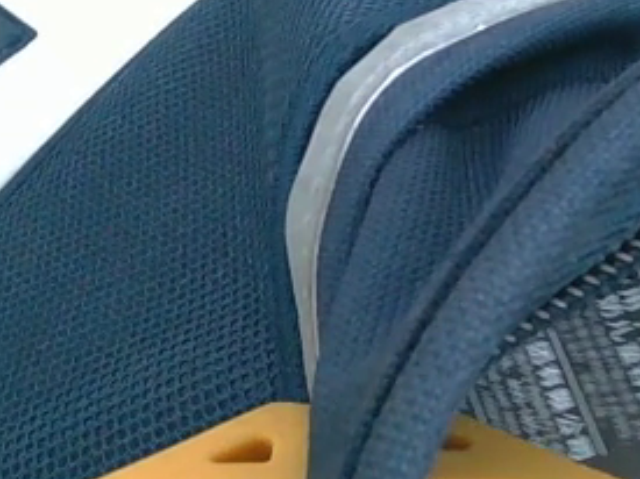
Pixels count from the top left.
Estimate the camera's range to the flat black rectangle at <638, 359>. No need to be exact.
About 5 inches.
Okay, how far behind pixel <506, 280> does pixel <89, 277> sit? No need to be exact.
About 3 inches.
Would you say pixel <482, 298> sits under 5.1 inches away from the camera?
Yes.
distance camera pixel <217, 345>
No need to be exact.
About 6 inches.
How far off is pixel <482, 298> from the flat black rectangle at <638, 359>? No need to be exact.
About 3 inches.
